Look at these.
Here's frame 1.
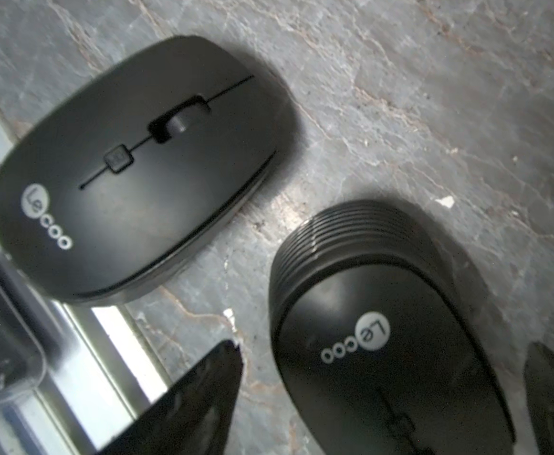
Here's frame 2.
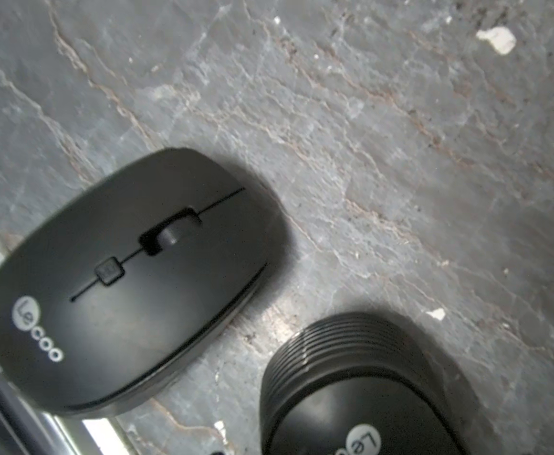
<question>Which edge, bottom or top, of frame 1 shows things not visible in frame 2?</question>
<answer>bottom</answer>
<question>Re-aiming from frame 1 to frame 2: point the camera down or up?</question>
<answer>up</answer>
